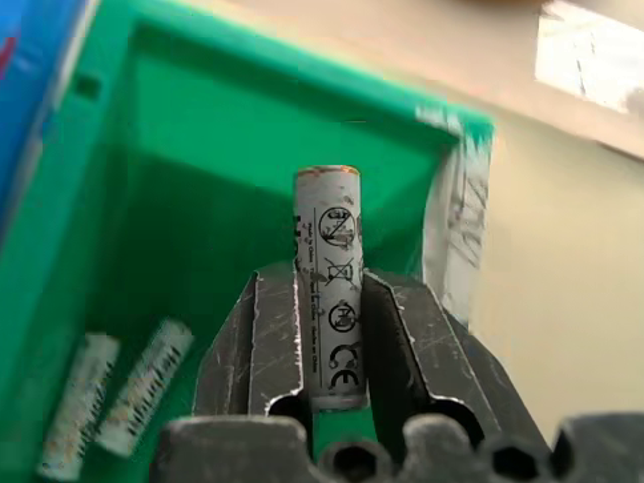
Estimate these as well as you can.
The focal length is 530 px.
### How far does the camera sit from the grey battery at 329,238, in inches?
It's 4.1in away.

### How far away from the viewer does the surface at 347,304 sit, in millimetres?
Depth: 99mm.

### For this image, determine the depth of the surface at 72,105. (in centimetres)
It's roughly 13.1cm from the lens.

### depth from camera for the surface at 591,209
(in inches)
11.5in, roughly.

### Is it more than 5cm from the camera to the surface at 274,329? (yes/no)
yes

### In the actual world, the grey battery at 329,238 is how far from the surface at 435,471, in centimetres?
5.7cm or so.

